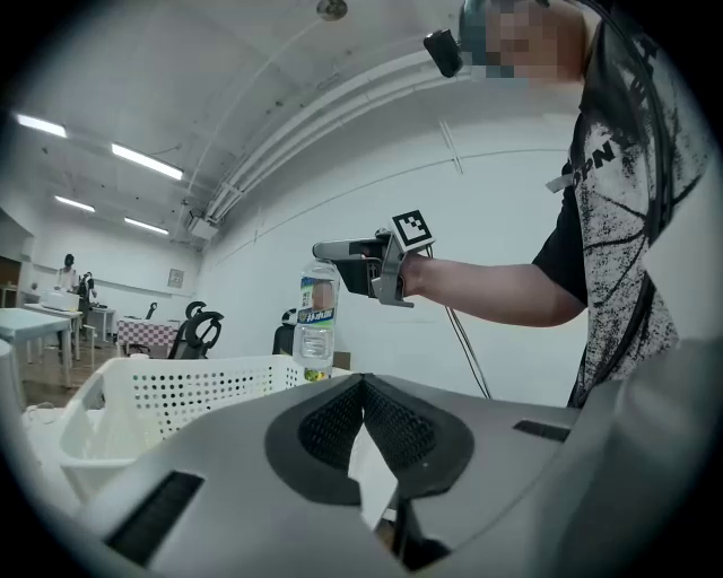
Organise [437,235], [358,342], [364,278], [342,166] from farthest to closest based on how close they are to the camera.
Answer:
[342,166] → [358,342] → [437,235] → [364,278]

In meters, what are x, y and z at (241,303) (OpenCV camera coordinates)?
(-1.702, 0.159, 2.141)

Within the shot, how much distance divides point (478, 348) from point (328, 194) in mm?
1736

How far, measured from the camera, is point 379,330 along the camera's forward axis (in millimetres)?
1059

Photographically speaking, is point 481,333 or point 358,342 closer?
point 481,333

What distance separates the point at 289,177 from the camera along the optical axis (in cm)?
204.4

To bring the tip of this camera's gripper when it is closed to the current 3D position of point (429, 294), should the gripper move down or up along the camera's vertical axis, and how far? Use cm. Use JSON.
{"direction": "up", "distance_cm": 5.0}

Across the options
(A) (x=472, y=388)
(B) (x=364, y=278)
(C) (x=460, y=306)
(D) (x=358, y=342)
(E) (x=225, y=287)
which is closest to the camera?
(C) (x=460, y=306)

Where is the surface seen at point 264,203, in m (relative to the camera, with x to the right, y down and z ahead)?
(-1.495, -1.379, 2.288)

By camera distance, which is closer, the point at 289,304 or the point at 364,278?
the point at 364,278

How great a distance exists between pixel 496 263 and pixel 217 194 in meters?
3.921

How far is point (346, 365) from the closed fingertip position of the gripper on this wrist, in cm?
71.2

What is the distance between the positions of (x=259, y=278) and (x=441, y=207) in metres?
2.058

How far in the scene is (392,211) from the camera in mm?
1141

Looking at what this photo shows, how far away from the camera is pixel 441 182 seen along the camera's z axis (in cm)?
98.4

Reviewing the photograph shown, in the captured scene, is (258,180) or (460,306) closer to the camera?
(460,306)

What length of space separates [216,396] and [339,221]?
1.399 meters

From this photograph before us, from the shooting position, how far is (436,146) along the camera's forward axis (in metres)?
1.028

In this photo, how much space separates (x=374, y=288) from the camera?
0.275m

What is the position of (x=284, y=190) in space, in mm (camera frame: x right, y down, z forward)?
(-1062, -1412, 2045)

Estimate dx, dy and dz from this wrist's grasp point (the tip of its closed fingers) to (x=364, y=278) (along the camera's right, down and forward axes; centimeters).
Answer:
(-0.2, -7.8, 19.4)

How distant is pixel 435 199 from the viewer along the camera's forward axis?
3.255 ft

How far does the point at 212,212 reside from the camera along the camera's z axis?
2419 mm

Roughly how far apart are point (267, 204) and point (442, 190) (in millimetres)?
2416

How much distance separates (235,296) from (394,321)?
2.485 meters

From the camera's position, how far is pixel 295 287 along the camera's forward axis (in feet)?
5.048

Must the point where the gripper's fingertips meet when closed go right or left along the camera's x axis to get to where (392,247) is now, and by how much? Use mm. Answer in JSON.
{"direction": "right", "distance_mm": 39}
